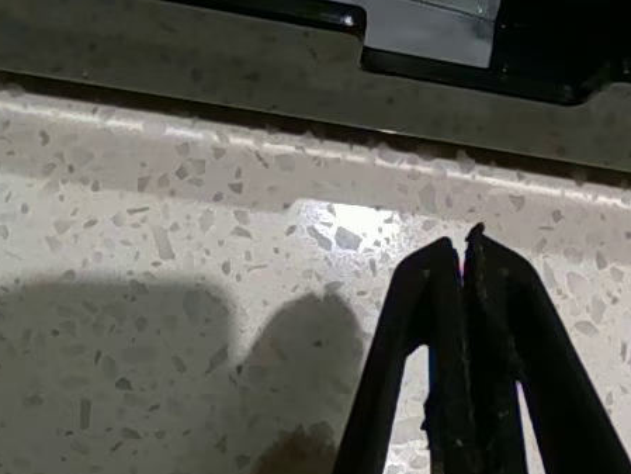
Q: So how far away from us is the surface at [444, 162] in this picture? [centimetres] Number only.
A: 20.8
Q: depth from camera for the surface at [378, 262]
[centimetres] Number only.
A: 20.0
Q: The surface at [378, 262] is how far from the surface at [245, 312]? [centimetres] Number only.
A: 3.1
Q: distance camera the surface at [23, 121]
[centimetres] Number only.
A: 20.1
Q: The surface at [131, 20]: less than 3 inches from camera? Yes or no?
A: No
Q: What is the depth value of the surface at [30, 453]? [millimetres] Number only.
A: 182
